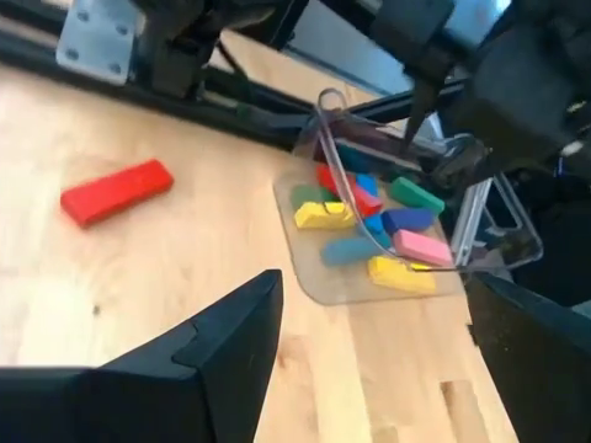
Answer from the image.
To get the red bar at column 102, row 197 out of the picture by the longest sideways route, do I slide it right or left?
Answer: Right.
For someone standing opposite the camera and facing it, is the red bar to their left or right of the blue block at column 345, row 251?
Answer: Right.
